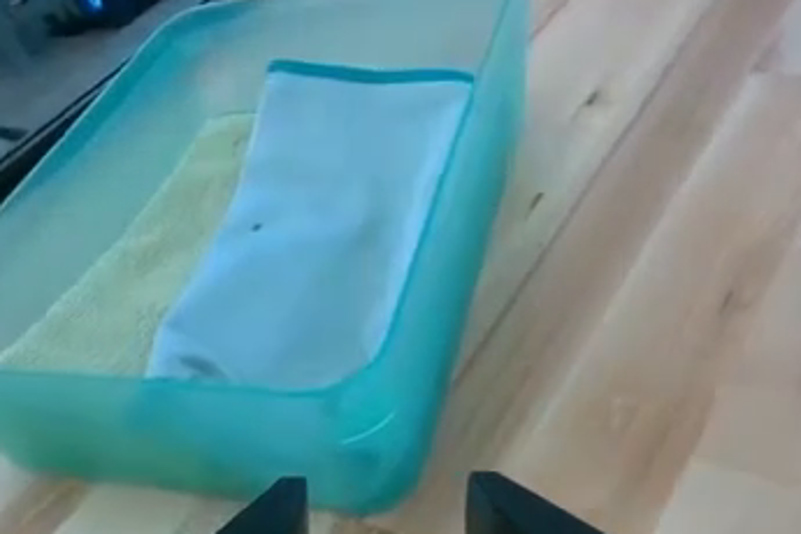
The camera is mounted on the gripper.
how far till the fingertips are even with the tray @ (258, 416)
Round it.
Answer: Estimated 0.09 m.
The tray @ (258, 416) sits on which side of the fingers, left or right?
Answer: Left!
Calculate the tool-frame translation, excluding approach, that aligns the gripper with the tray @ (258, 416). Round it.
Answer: You'd move 0.02 m left and 0.02 m down.
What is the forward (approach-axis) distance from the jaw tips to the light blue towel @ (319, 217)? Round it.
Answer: Looks like 0.19 m.
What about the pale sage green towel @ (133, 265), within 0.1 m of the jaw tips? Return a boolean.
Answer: False
